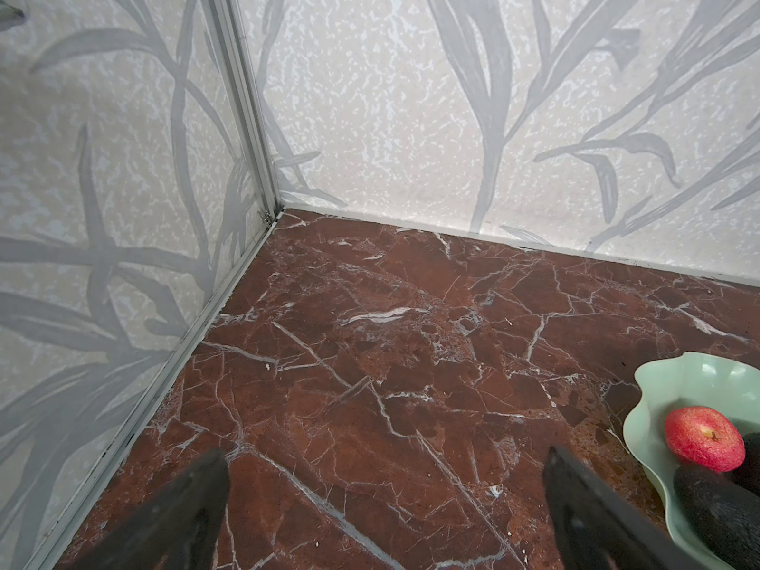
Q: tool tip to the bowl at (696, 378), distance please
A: 429 millimeters
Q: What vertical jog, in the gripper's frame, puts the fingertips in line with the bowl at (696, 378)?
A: down 156 millimeters
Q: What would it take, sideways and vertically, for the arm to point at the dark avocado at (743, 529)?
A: right 297 millimeters and down 199 millimeters
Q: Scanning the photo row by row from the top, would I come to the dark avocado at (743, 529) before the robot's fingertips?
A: no
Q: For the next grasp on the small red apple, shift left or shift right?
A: right
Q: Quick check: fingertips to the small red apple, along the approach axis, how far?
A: 144 millimeters
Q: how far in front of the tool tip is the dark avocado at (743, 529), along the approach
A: 85 millimeters
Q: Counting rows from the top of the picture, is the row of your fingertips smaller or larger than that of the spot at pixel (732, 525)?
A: smaller
